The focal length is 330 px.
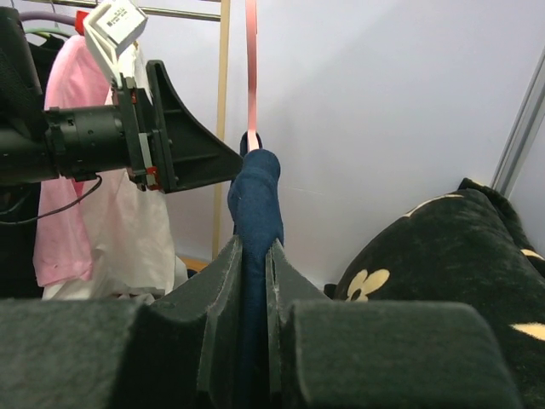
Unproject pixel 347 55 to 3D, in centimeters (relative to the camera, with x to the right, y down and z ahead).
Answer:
(15.3, -29.1, 65.5)

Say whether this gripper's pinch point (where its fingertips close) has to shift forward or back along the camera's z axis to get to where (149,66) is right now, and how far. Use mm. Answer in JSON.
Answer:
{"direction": "forward", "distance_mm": 90}

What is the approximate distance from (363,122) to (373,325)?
2.322 feet

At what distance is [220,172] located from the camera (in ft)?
0.95

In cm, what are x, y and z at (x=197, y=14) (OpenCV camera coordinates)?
(-11.4, -29.5, 51.4)

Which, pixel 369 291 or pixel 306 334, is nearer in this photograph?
pixel 306 334

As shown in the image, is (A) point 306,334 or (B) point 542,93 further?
(B) point 542,93

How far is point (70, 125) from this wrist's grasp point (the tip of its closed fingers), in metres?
0.20

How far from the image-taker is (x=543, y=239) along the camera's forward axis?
1.702ft

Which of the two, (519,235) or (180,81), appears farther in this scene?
(180,81)

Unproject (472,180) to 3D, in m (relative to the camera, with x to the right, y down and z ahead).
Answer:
(0.415, -0.045, 0.675)

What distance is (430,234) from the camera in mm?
488

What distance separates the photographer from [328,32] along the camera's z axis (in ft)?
2.13

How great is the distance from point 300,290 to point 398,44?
673 mm

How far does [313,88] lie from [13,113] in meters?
0.56

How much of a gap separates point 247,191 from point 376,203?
2.116ft

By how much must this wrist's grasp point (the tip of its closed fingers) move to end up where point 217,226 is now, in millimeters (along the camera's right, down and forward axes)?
(-100, 29, 524)

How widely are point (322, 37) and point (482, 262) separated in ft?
1.65

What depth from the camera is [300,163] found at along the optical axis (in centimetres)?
75.6

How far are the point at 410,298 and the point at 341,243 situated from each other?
0.41 metres

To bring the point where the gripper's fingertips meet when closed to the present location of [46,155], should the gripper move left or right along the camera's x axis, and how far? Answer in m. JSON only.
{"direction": "left", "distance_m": 0.164}

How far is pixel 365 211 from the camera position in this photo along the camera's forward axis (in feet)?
2.49

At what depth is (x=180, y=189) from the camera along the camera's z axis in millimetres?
264

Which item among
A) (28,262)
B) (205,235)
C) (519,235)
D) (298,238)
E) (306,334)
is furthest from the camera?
(205,235)

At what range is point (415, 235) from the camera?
19.91 inches

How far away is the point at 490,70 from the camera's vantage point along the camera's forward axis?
60.3 cm

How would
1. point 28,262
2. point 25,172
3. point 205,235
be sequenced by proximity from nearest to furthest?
point 25,172 → point 28,262 → point 205,235
